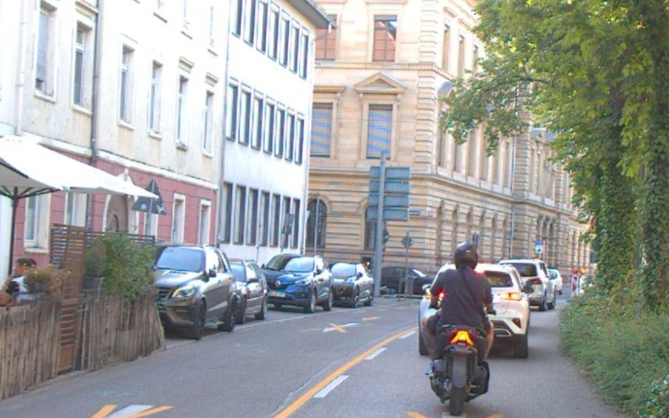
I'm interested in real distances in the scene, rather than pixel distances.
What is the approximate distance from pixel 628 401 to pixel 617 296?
7932 mm

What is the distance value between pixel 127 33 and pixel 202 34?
324 inches

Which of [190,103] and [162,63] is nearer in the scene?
[162,63]

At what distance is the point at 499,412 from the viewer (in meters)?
13.8

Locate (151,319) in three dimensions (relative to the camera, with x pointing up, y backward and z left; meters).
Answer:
(-1.66, -21.44, 2.89)

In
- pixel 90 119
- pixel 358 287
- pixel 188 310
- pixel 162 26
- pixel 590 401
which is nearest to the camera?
pixel 590 401

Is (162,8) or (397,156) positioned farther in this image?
(397,156)

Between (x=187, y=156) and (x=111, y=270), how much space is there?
22556mm

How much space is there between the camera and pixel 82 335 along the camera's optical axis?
18.1 m

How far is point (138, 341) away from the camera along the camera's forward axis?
66.8ft

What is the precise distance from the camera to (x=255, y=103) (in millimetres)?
50406

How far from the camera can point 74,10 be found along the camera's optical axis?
32025mm

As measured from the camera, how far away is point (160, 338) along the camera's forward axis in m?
22.4

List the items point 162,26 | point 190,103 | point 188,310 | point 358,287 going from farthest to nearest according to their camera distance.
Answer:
point 358,287 > point 190,103 > point 162,26 > point 188,310

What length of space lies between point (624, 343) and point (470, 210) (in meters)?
65.0

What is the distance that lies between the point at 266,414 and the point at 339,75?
59.3m

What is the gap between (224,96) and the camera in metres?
46.6

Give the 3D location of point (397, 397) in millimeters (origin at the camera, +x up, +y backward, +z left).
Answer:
(-2052, -15440, -715)

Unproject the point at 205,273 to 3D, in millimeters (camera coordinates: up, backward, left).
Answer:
(-1170, -25714, 2443)

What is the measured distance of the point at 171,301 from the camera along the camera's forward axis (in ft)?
74.2

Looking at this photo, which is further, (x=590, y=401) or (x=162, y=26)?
(x=162, y=26)

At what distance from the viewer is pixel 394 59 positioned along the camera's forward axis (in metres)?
71.6

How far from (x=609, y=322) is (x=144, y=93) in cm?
2162
